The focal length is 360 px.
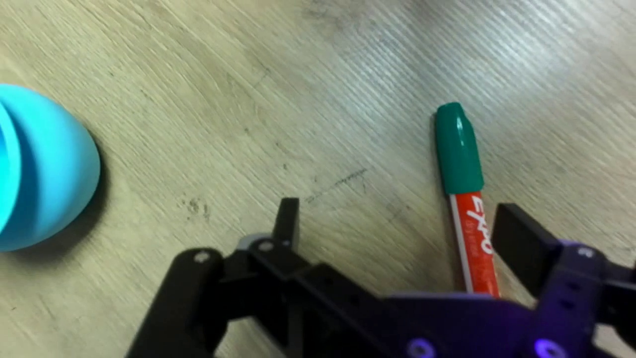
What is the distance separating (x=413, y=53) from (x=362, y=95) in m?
0.04

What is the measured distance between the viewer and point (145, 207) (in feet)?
0.80

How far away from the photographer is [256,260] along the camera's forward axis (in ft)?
0.36

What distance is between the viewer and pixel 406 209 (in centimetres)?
21.7

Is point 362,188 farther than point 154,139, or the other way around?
point 154,139

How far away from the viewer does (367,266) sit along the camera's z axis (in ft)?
0.72

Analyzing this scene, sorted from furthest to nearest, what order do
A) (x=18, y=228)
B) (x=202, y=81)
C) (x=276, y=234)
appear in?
(x=202, y=81) → (x=18, y=228) → (x=276, y=234)

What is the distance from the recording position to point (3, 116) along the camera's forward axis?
0.18m

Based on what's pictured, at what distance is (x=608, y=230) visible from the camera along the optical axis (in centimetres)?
20.0

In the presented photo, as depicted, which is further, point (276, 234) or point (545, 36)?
point (545, 36)

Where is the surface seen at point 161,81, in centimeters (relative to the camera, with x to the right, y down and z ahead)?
(-10.6, -6.5, 24.2)

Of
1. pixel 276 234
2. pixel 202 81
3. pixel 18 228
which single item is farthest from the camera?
pixel 202 81

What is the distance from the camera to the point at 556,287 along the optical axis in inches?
3.57

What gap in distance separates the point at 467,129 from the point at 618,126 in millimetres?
82

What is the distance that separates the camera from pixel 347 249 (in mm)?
223

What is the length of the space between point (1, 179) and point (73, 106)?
6.3 cm

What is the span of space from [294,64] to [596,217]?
0.636 ft

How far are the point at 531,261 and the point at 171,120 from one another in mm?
217

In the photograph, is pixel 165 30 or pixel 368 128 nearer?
pixel 368 128

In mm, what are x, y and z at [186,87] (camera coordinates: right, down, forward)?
(-88, -60, 239)

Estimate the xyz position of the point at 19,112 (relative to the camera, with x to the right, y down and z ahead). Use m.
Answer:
(-0.155, -0.034, 0.187)

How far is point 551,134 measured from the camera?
204 millimetres

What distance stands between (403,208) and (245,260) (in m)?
0.13
